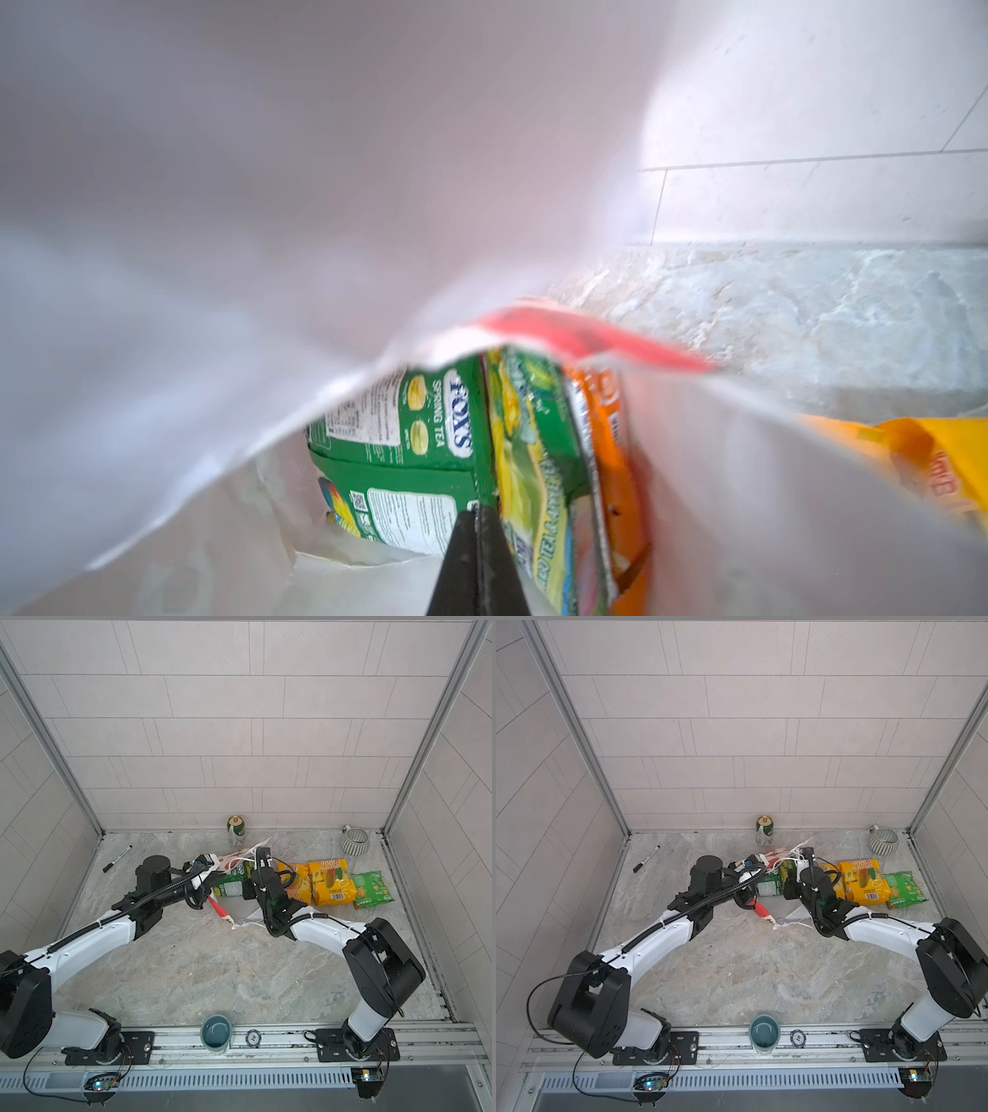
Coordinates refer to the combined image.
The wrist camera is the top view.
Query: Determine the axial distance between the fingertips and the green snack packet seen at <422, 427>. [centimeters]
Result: I'd say 8.6 centimeters.
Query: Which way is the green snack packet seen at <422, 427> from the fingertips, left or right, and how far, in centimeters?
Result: Estimate: 2.8 centimeters left.
